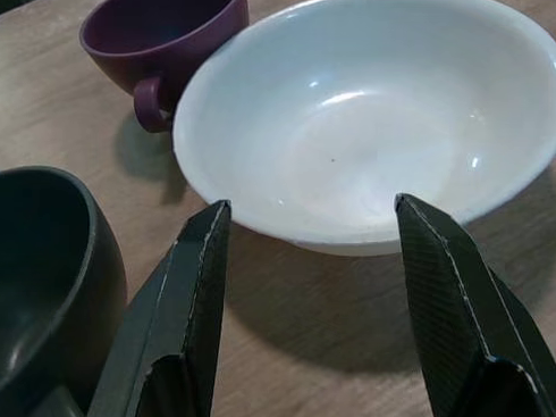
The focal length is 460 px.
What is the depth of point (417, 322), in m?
0.090
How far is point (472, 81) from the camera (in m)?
0.210
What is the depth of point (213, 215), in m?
0.095
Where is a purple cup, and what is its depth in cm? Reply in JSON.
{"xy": [151, 34], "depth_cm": 30.0}
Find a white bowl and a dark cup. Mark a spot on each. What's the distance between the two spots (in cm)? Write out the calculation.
White bowl: at (357, 97), depth ≈ 24.3 cm
Dark cup: at (31, 306), depth ≈ 20.3 cm
Difference across the image ≈ 18.1 cm
Depth difference = 24.3 - 20.3 = 4.0 cm
Distance = √(difference across the image² + depth difference²) = √(18.1² + 4.0²) = 18.5 cm
